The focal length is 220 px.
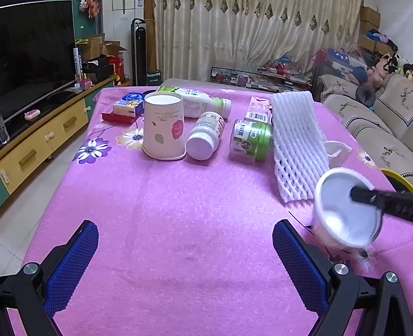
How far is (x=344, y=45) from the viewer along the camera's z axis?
2.091 meters

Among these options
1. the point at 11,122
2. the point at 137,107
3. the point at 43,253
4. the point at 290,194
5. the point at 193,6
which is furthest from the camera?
the point at 193,6

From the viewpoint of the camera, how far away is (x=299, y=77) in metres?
2.348

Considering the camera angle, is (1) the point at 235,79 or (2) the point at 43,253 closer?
(2) the point at 43,253

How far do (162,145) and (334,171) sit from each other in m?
0.222

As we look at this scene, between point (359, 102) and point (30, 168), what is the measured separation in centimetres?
288.3

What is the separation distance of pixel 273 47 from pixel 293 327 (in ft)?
9.741

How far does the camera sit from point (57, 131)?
4.149 feet

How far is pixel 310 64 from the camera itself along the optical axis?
2.372 m

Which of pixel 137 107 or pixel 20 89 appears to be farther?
pixel 20 89

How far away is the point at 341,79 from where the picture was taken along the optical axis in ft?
5.869

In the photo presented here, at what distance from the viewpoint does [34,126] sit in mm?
1033

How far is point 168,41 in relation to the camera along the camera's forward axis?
8.058 ft

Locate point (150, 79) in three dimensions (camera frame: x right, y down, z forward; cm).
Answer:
(-67.9, -110.4, 243.3)

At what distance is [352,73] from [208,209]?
97.66 inches

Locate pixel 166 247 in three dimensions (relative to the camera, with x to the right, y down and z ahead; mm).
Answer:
(-37, 77, 193)

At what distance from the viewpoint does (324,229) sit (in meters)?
0.175
